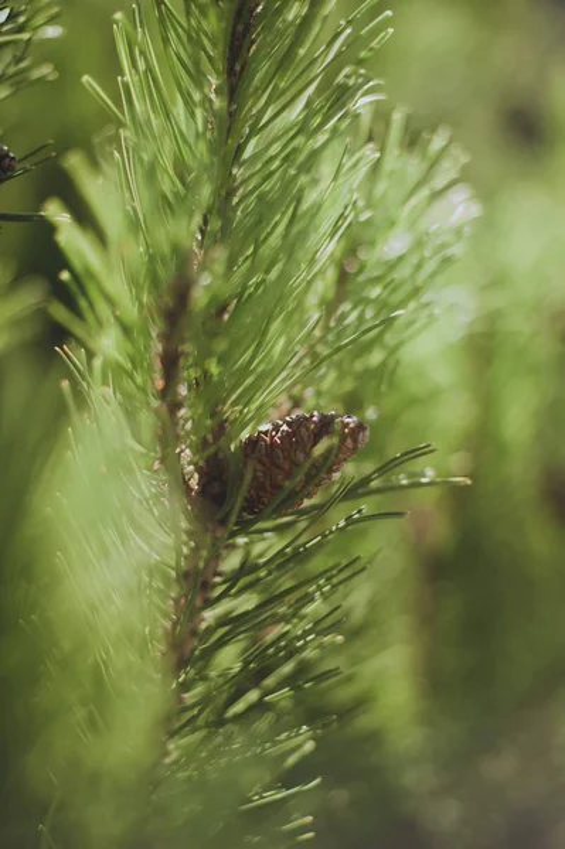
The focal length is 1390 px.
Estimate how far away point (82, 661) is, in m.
0.395
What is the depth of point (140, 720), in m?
0.382
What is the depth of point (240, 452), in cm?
43.9
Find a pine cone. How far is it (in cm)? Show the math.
Position in the image: (295, 454)
Opposite edges: (242, 504), (357, 419)
Apparent size = √((357 - 242)² + (504 - 419)²) = 143 px
Actual size ≈ 4.5 cm
Distance = focal length × actual size / apparent size = 1390 × 4.5 / 143 = 43.7 cm
